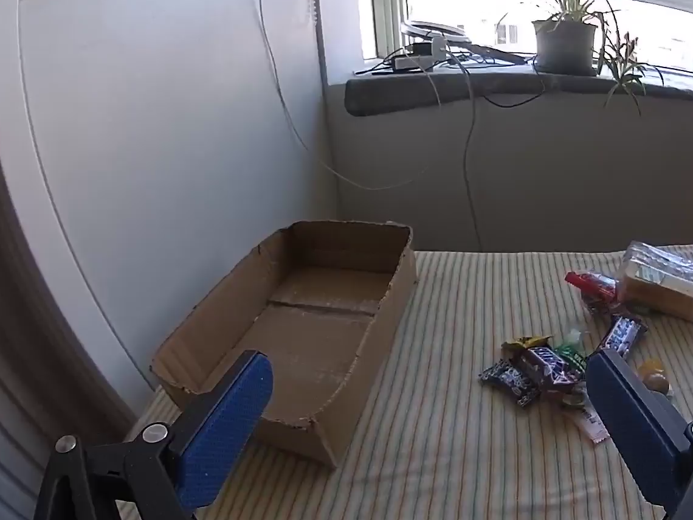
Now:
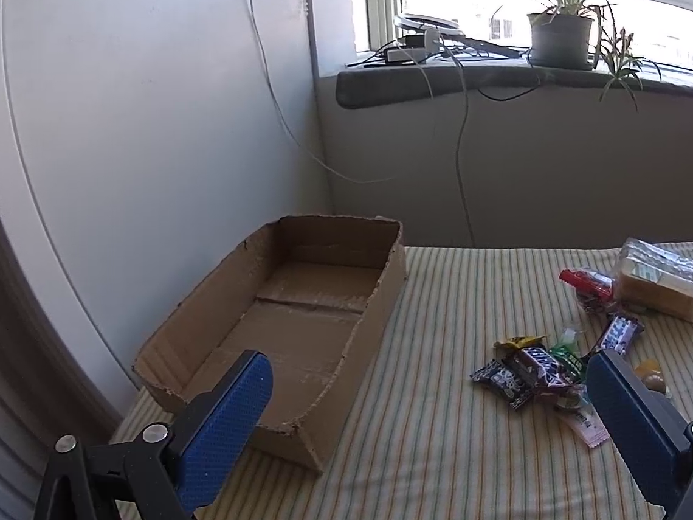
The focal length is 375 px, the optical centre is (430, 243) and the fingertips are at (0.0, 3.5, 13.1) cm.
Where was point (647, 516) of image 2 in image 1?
[650, 510]
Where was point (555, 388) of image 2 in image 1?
[560, 385]
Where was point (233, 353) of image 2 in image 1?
[237, 354]
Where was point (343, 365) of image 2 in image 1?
[356, 364]
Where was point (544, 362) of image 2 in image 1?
[550, 360]
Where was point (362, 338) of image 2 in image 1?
[374, 339]
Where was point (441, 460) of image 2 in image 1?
[451, 455]
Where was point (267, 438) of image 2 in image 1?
[283, 434]
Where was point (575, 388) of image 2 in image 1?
[580, 386]
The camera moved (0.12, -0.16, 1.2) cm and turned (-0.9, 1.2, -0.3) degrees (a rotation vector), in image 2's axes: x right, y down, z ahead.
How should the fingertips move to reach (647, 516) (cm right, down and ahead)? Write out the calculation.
Match in image 1: (650, 510)
Lens distortion: too large to triangulate
Depth ≈ 16.5 cm
Right of the camera ≈ 14.3 cm
Down from the camera ≈ 17.9 cm
Offset = (right, down, depth) − fingertips = (14.3, 17.9, 16.5) − (0.0, 3.5, 13.1) = (14.3, 14.4, 3.4) cm
Between the fingers? no
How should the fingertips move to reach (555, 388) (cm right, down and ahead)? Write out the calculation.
Match in image 1: (560, 385)
Lens distortion: too large to triangulate
Depth ≈ 24.3 cm
Right of the camera ≈ 8.9 cm
Down from the camera ≈ 10.3 cm
Offset = (right, down, depth) − fingertips = (8.9, 10.3, 24.3) − (0.0, 3.5, 13.1) = (8.9, 6.8, 11.2) cm
Between the fingers? no
